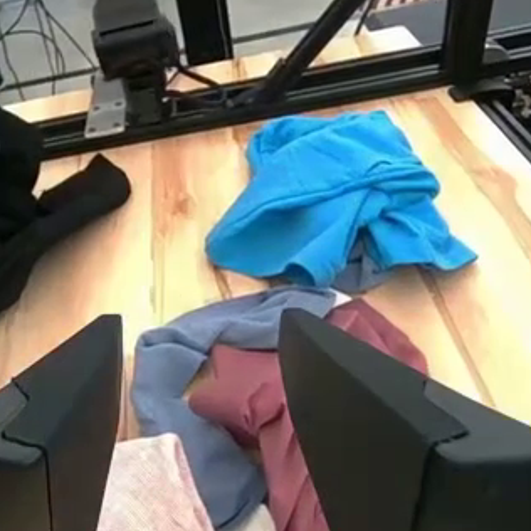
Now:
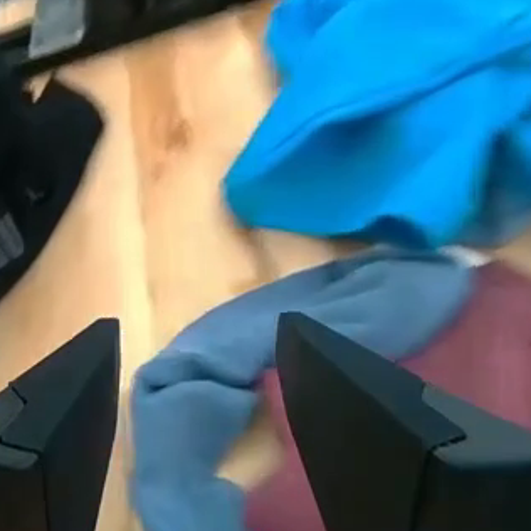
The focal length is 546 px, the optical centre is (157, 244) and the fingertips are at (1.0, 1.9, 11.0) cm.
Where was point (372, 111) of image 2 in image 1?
[296, 205]
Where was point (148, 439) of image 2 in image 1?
[143, 369]
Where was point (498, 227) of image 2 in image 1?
[360, 282]
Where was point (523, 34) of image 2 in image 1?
[383, 172]
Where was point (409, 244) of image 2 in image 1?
[309, 284]
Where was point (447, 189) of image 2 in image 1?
[331, 254]
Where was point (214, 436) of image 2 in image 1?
[180, 372]
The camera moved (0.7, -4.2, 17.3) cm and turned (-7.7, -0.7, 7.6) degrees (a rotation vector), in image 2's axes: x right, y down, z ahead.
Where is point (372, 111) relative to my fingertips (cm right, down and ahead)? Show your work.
Match in image 1: (296, 205)
Lens distortion: small
Without the rotation = (296, 205) rotated by (7.7, 0.7, -7.6) degrees = (295, 111)
Shift in x = 295 - 372 = -77 px
Pixels from centre = 295 - 157 = 138 px
Depth = (focal length * move right - pixels from centre * move ahead) / shift = (546 * 0.7 - 138 * 17.3) / (-77) = (382.2 - 2387.4) / (-77) = -2005.2 / (-77) = 26.0 cm
Right of the camera = (x - centre x) * depth / focal length = (372 - 157) * 26.0 / 546 = 10.2 cm
Down from the camera = (y - centre y) * depth / focal length = (111 - 244) * 26.0 / 546 = -6.3 cm
From the fingertips = (right, down, depth) - fingertips = (10.2, -6.3, 26.0) - (1.0, 1.9, 11.0) = (9.2, -8.2, 15.0) cm
Would the fingertips close on that exact spot? no
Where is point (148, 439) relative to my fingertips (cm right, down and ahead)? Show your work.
Match in image 1: (143, 369)
Lens distortion: small
Without the rotation = (143, 369) rotated by (7.7, 0.7, -7.6) degrees = (161, 294)
Shift in y = 294 - 439 = -145 px
Pixels from centre = 294 - 244 = 50 px
Depth = (focal length * move down - pixels from centre * move ahead) / shift = (546 * (-4.2) - 50 * 17.3) / (-145) = (-2293.2 - 865) / (-145) = -3158.2 / (-145) = 21.8 cm
Right of the camera = (x - centre x) * depth / focal length = (148 - 157) * 21.8 / 546 = -0.4 cm
Down from the camera = (y - centre y) * depth / focal length = (439 - 244) * 21.8 / 546 = 7.8 cm
From the fingertips = (right, down, depth) - fingertips = (-0.4, 7.8, 21.8) - (1.0, 1.9, 11.0) = (-1.4, 5.9, 10.8) cm
Would the fingertips close on that exact spot? no
